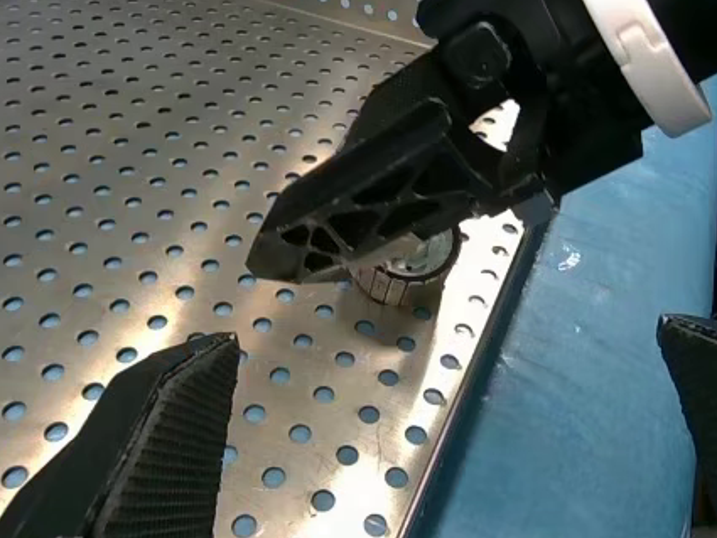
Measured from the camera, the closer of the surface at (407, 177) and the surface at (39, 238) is the surface at (407, 177).
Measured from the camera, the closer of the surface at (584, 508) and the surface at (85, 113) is the surface at (584, 508).
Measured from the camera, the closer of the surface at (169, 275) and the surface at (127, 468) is the surface at (127, 468).
